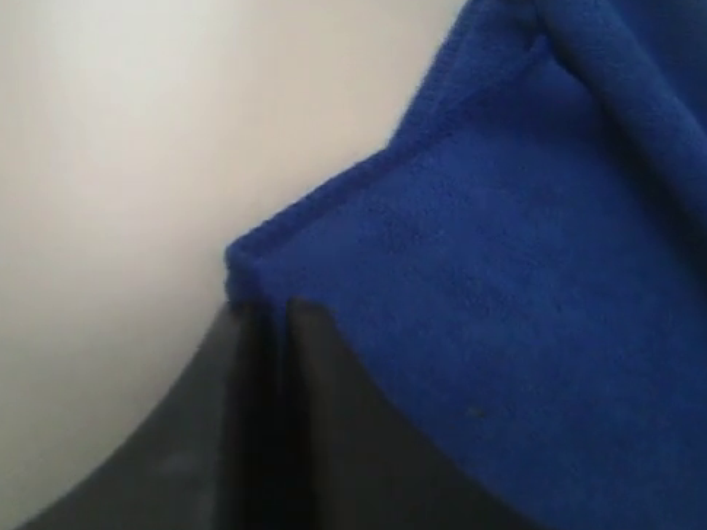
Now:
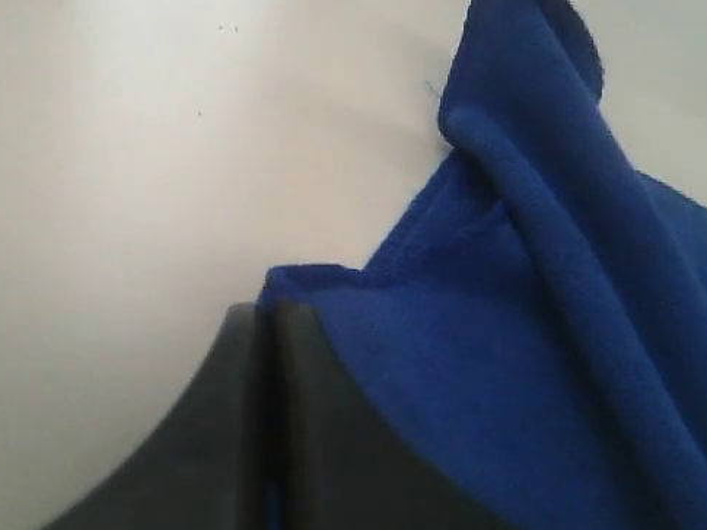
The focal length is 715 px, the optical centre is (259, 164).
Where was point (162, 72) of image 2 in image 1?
out of view
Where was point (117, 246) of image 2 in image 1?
[88, 98]
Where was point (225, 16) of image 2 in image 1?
out of view
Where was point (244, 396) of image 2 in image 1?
on the gripper
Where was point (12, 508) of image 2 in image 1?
out of view
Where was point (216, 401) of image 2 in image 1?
on the gripper
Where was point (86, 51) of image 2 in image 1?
out of view
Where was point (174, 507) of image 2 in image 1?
on the gripper
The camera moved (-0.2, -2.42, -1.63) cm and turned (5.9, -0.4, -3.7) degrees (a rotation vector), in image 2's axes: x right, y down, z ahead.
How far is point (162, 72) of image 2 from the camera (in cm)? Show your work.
Match in image 1: out of view, so can't triangulate
Depth ~ 27.3 cm
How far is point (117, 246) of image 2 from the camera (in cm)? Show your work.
Match in image 1: (88, 98)
Lens distortion: small
Corrected for the turn = (88, 98) rotated by (-5.9, 0.4, 3.7) degrees = (96, 161)
Disparity in y = 161 - 246 = -85 px
Pixels from centre = 161 - 164 = -3 px
Depth = (focal length * move down - pixels from centre * move ahead) / disparity = (715 * (-2.42) - (-3) * (-1.63)) / (-85) = (-1730.3 - 4.89) / (-85) = -1735.19 / (-85) = 20.4 cm
